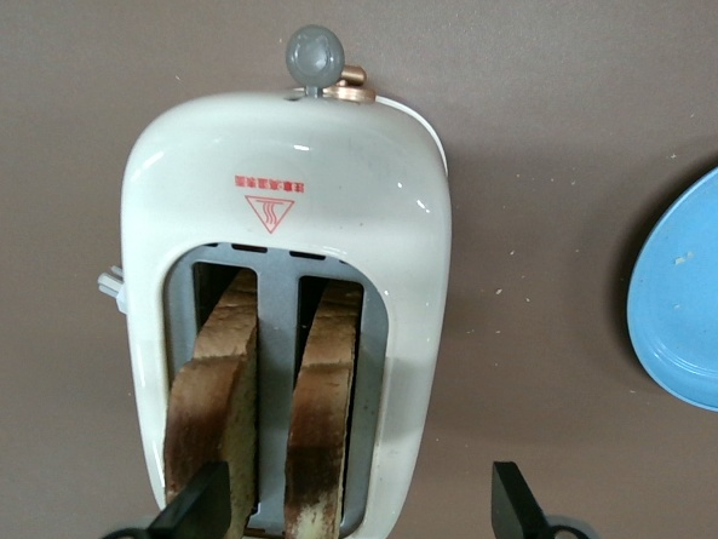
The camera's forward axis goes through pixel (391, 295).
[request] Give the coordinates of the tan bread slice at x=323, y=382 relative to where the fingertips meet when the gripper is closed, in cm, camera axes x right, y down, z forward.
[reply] (-1.3, -3.3, -0.4)
